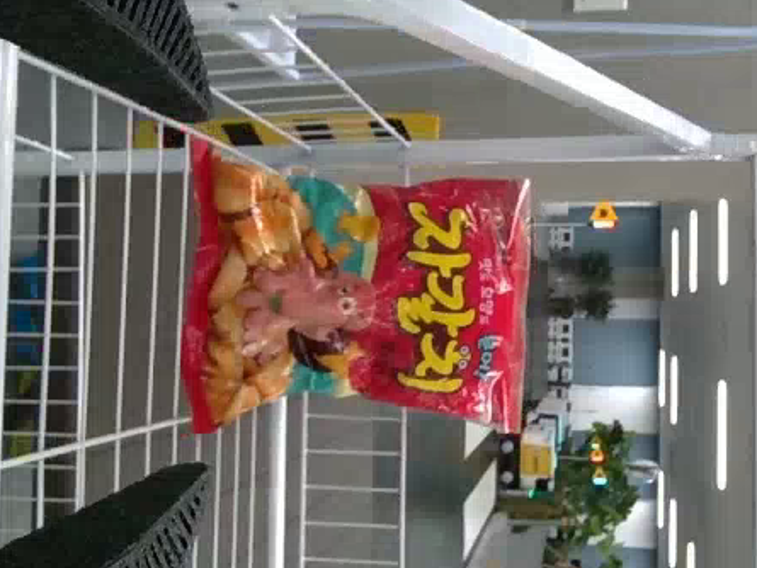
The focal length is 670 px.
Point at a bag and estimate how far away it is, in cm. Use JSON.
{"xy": [380, 293], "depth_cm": 40.4}
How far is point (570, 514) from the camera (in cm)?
816.2
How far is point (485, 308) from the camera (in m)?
0.44
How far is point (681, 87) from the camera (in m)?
1.45
